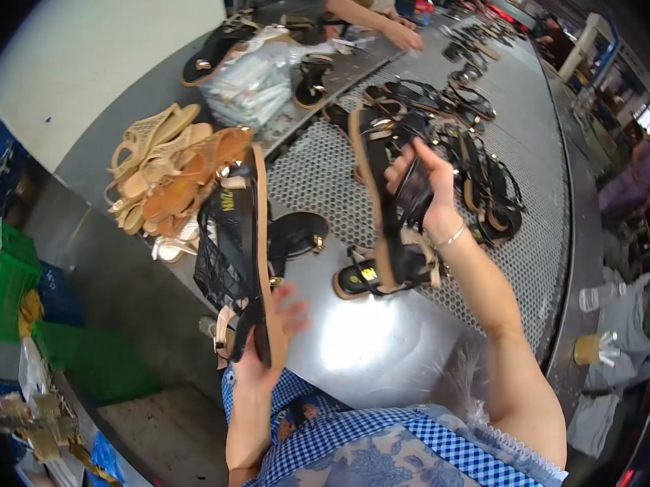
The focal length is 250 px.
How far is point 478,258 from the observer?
291mm

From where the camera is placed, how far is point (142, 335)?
101.5 centimetres

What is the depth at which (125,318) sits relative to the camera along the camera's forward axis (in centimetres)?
106.1

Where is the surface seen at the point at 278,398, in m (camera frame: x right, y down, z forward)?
(-0.101, 0.329, 0.449)

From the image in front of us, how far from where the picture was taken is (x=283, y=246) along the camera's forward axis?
1.403 ft

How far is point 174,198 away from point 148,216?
7.7 cm

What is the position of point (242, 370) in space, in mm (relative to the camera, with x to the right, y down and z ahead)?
(-95, 144, 245)

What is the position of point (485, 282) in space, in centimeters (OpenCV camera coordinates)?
(22.0, 5.2, 28.7)

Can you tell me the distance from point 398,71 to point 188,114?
0.704 m

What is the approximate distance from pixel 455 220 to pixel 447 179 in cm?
5.3

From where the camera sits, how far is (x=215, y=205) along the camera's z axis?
0.386m

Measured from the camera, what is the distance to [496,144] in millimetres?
617

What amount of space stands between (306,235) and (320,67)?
524 mm

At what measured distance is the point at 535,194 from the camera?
552mm

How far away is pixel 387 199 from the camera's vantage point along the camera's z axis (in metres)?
0.309

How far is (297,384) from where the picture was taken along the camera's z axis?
1.519 feet
